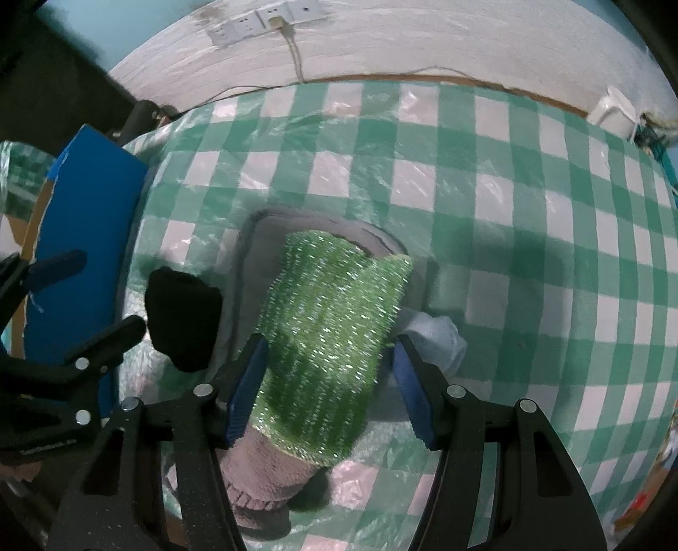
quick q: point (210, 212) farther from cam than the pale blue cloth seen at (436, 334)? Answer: Yes.
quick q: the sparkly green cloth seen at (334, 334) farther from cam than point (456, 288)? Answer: No.
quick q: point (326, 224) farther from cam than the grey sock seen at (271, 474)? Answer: Yes.
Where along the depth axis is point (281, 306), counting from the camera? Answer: Around 12.8cm.
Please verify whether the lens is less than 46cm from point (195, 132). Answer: Yes.
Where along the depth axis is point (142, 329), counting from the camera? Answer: Around 11.4cm.
